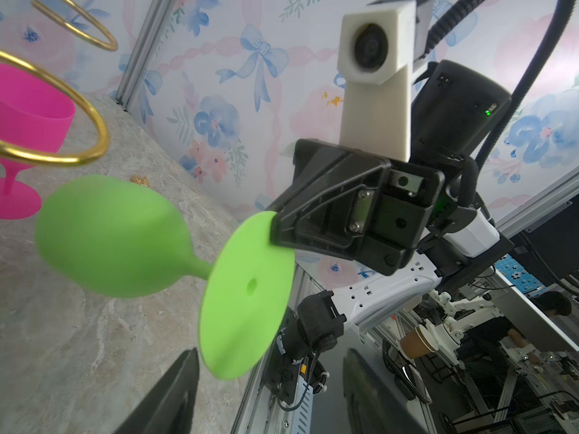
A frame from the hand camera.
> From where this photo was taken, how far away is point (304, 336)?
460 mm
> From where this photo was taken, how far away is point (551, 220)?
724 mm
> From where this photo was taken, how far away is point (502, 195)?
641 mm
